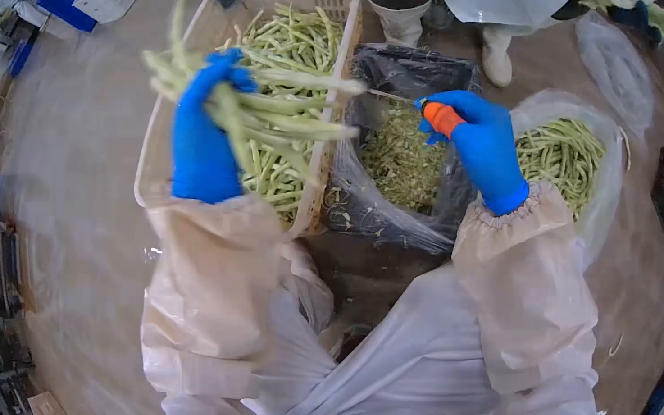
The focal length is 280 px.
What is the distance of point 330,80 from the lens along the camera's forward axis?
235 mm

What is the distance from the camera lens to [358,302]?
2.305 feet

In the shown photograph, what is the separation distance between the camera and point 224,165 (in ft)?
0.72

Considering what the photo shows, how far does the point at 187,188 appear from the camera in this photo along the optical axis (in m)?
0.21

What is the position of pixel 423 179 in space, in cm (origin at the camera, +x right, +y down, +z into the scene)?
(21.2, -6.5, 61.7)

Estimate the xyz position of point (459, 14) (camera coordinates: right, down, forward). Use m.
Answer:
(0.278, -0.427, 0.449)

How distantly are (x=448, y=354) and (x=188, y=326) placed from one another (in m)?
0.32

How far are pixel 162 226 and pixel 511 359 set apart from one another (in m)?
0.37

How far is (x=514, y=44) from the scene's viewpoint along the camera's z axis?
71.4cm

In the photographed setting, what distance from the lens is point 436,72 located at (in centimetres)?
55.7

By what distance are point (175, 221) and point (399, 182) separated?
0.52 meters

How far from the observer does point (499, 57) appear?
2.025 ft

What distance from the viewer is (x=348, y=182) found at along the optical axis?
0.51 m

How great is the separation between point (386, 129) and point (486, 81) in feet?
1.45

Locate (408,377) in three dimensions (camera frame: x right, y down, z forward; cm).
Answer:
(10.7, 23.7, 32.3)

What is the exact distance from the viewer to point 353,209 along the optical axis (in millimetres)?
506

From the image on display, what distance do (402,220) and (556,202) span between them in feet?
1.06
